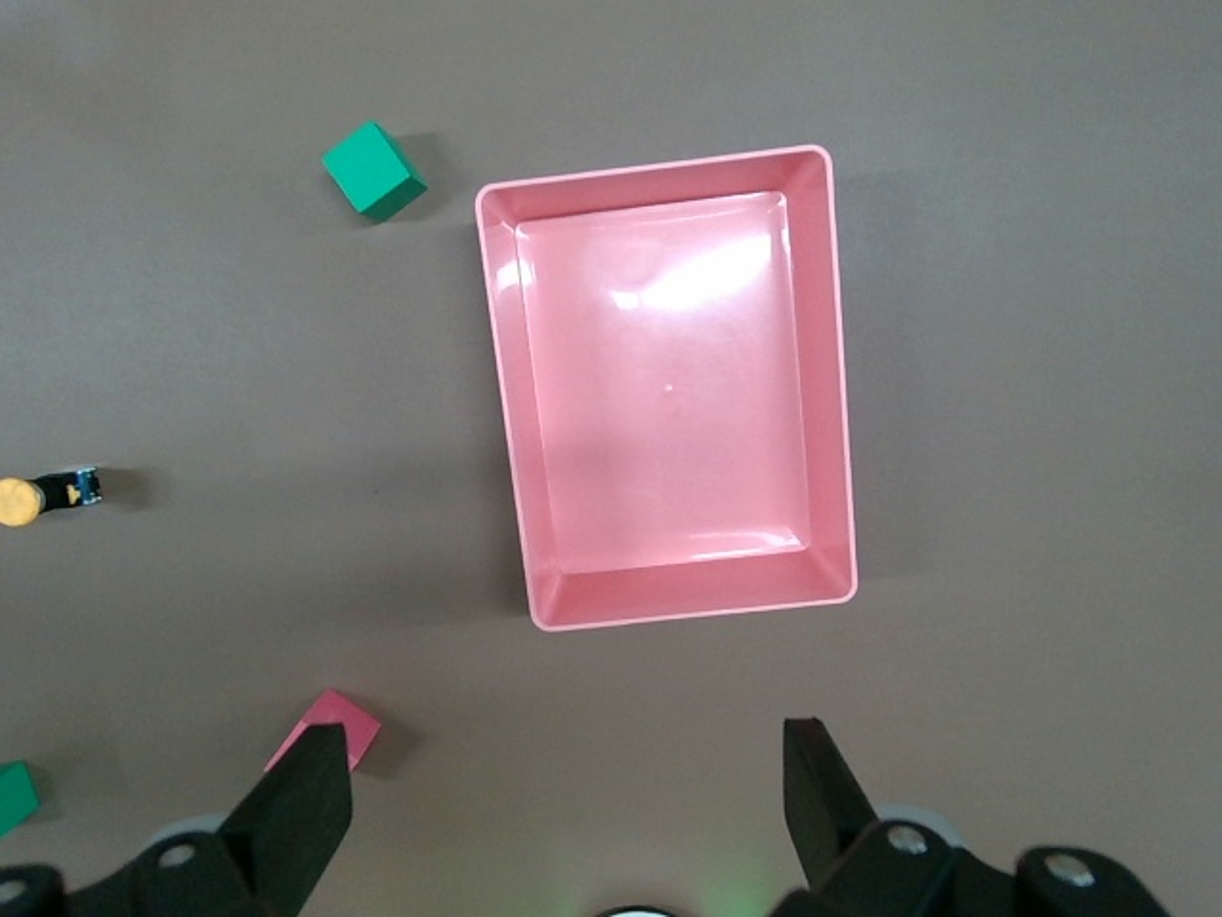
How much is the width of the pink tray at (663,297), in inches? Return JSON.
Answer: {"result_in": 9.7}
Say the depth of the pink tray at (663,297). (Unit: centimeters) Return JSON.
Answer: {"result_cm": 60.4}
